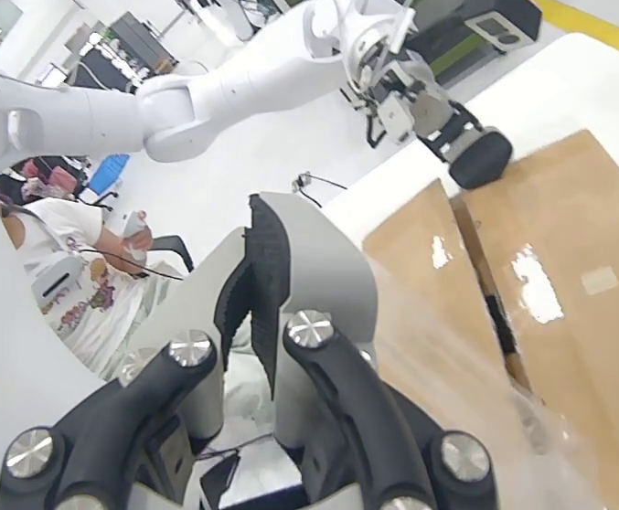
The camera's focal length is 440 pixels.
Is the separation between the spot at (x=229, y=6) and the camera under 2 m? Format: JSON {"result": false}
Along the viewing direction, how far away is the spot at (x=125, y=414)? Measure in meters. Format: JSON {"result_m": 0.070}
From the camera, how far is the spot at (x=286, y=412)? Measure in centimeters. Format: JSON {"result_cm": 8.9}
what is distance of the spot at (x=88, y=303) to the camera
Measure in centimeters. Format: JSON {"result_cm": 103.7}
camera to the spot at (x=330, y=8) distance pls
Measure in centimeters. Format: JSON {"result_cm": 47.7}
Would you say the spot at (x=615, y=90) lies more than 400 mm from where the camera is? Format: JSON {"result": true}
